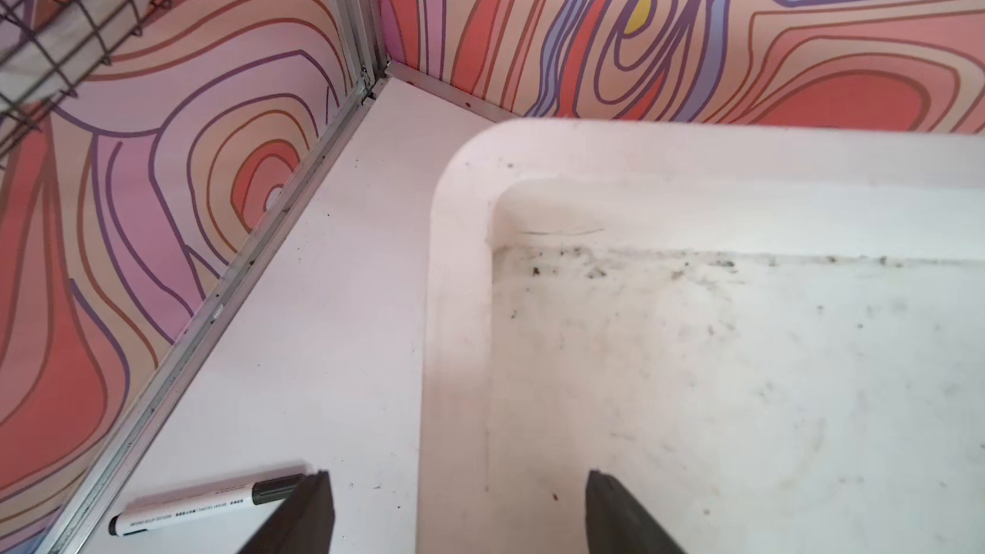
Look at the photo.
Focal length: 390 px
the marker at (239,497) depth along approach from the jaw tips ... 5.3 inches
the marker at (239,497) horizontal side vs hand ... left
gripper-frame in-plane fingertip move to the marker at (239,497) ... left by 6.5 inches, down by 7.5 inches
